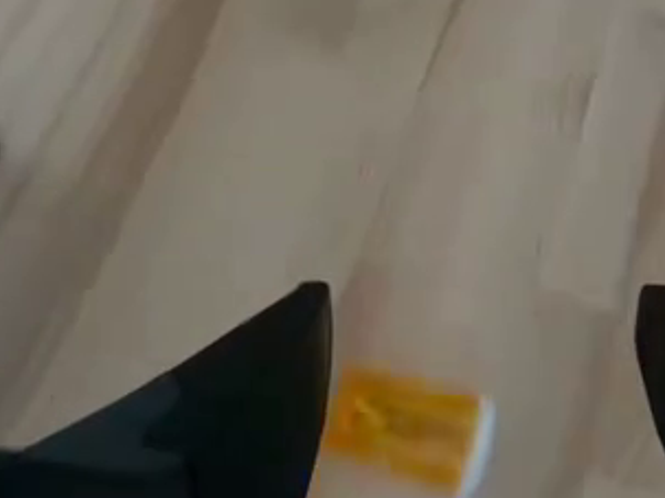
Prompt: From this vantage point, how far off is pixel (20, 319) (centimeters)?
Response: 34

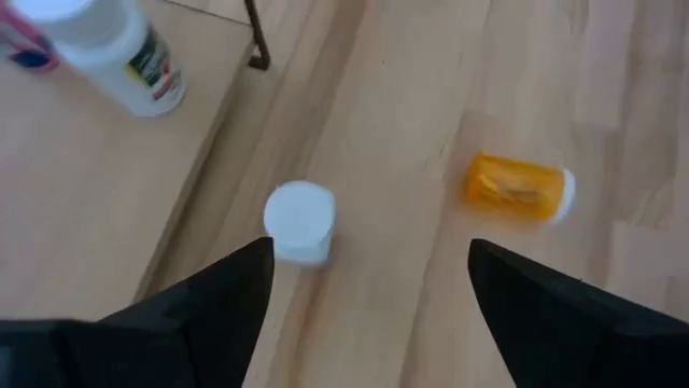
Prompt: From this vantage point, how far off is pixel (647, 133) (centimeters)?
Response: 30

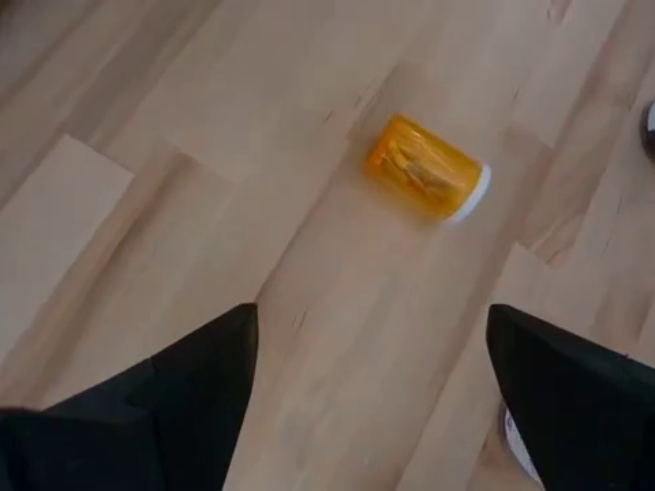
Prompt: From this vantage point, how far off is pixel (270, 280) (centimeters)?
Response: 27

